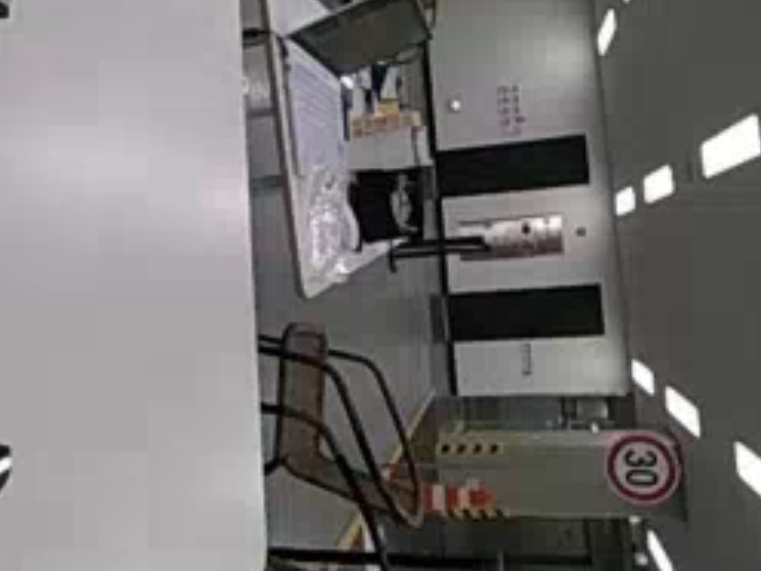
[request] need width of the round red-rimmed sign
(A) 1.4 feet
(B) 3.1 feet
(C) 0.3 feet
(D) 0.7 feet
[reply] A
